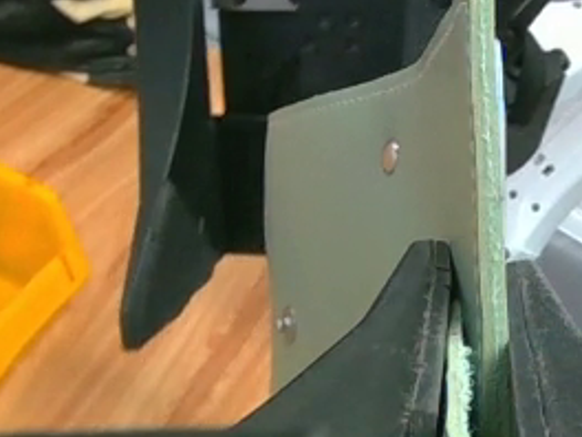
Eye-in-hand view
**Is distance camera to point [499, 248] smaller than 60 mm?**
No.

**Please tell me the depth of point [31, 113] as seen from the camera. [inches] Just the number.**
31.2

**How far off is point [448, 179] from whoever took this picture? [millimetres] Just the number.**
130

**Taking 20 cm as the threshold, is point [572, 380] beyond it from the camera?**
No.

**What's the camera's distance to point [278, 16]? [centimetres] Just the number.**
31.6

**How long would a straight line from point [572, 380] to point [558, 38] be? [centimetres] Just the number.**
40.0

